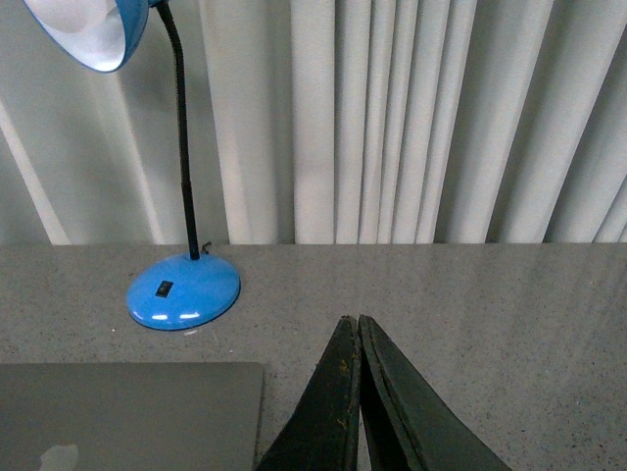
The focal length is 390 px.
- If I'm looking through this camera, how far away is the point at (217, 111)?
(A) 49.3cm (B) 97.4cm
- A
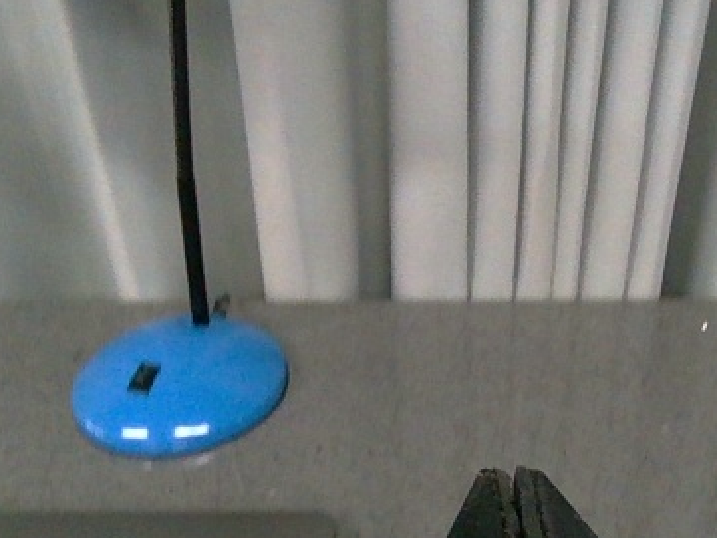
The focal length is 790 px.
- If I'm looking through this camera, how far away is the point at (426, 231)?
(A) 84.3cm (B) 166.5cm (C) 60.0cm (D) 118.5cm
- C
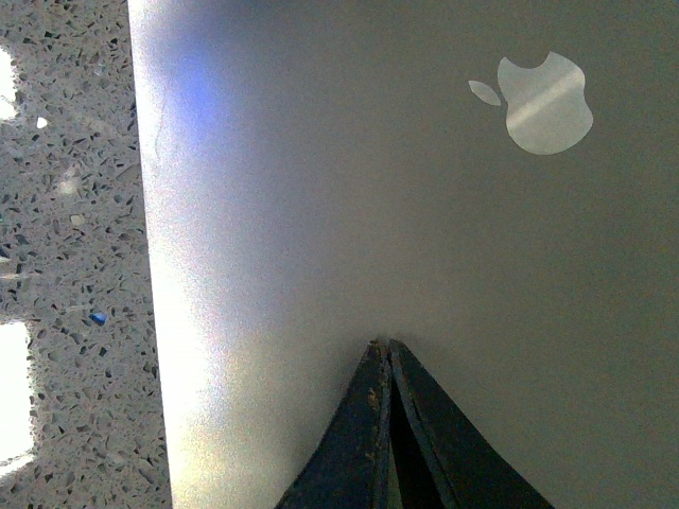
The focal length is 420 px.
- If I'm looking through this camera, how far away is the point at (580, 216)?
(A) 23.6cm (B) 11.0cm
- B
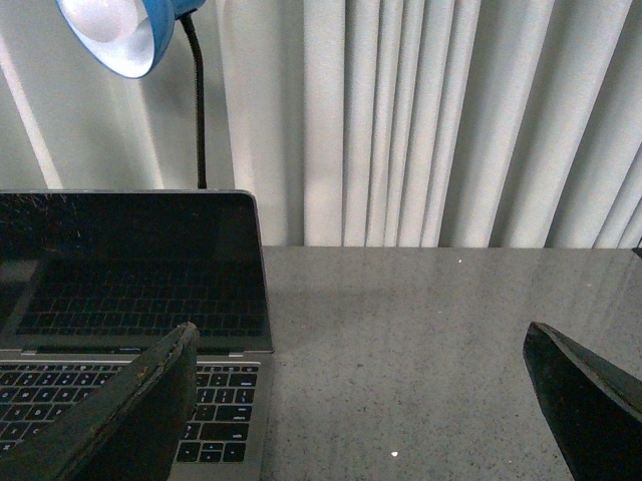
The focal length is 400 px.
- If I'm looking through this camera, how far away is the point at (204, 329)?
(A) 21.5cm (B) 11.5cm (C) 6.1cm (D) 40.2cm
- D
